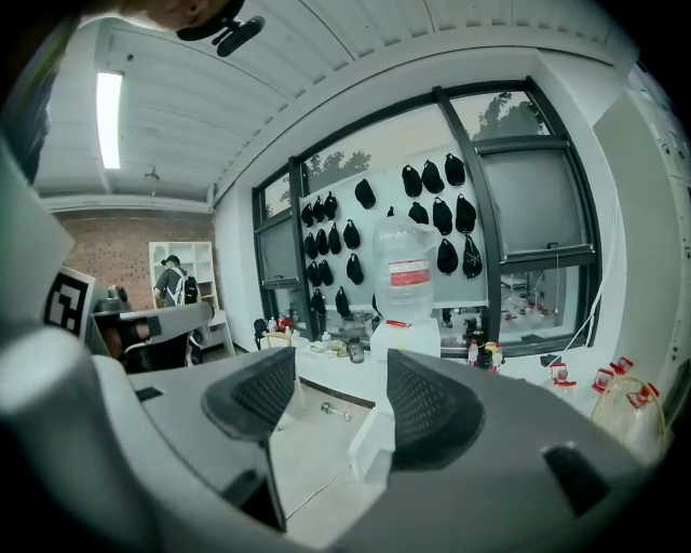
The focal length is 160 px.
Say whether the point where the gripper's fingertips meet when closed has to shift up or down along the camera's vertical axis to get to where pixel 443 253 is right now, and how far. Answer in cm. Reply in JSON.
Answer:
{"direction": "up", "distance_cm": 18.6}

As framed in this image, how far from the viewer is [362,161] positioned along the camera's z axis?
4.399ft

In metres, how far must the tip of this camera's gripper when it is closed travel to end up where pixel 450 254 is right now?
1.18

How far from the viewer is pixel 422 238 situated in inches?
23.89

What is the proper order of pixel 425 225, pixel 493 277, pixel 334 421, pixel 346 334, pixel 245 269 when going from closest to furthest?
pixel 425 225
pixel 493 277
pixel 334 421
pixel 346 334
pixel 245 269

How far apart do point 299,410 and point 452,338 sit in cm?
141.4

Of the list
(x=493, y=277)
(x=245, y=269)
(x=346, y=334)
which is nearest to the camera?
(x=493, y=277)

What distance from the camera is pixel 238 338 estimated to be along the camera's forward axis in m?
2.36

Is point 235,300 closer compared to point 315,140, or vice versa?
point 315,140

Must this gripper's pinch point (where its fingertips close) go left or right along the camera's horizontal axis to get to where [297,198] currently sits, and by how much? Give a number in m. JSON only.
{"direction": "left", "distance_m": 0.532}

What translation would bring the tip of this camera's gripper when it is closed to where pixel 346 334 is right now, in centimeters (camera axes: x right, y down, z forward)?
(1.7, 59.5, 153.1)

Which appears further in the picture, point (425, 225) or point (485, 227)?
point (485, 227)

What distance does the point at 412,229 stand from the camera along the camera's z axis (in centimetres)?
61.0

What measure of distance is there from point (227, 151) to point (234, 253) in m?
1.41

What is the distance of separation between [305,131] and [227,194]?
5.855ft

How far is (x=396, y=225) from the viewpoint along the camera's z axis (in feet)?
2.02

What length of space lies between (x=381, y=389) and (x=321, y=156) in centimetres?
212.6

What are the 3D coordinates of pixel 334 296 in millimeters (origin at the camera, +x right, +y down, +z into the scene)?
(-111, 246, 1633)

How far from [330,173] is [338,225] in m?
0.58

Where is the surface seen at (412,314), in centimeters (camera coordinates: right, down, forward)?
(28.5, 17.9, 64.5)

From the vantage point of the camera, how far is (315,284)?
5.634 ft

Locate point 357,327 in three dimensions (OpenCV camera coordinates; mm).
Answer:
(126, 547, 1551)

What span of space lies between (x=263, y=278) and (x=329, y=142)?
1.93 m

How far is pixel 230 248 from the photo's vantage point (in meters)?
2.17

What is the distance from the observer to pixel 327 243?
159.2 cm

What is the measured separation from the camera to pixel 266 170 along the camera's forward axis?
1.85m

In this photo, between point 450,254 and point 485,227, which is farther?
point 450,254
